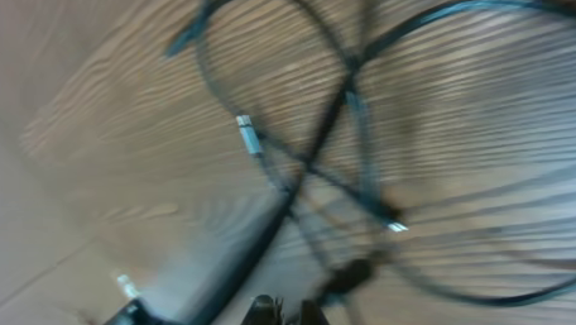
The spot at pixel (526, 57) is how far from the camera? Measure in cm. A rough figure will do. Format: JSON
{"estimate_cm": 15}

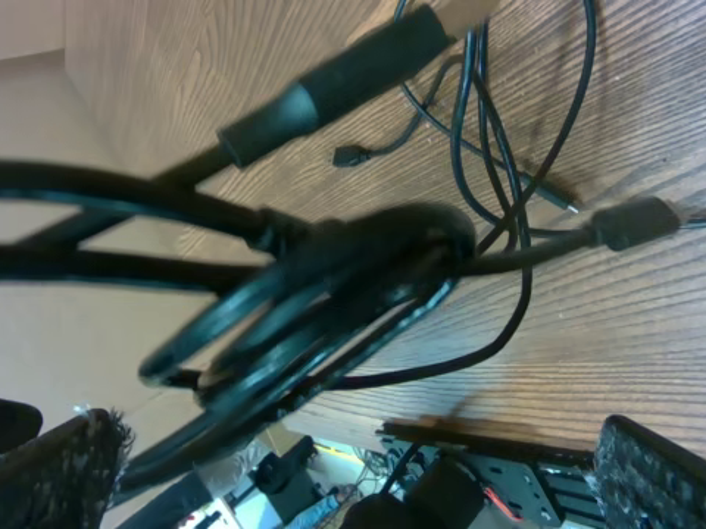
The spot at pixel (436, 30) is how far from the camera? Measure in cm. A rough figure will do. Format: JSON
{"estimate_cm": 7}

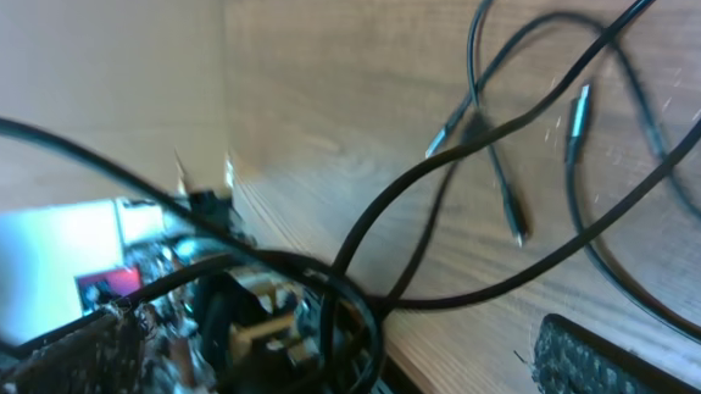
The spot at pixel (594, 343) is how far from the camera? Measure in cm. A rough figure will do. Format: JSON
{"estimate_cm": 8}

